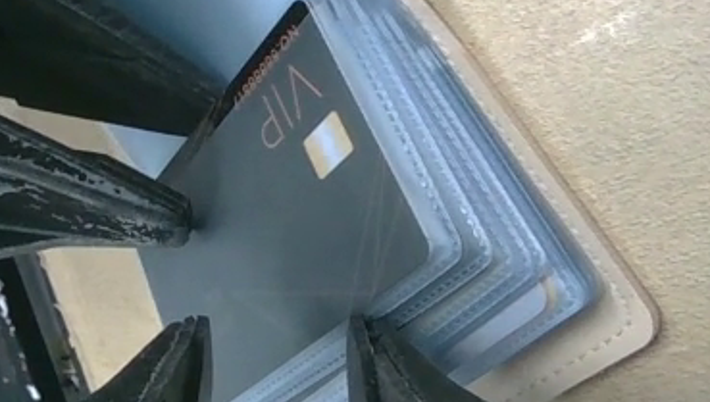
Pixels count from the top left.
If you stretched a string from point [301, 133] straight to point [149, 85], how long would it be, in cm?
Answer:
About 4.4 centimeters.
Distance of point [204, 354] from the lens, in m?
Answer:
About 0.154 meters.
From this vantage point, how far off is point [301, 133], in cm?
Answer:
The depth is 15.5 centimeters.
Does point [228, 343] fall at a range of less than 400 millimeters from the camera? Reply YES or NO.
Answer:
YES.
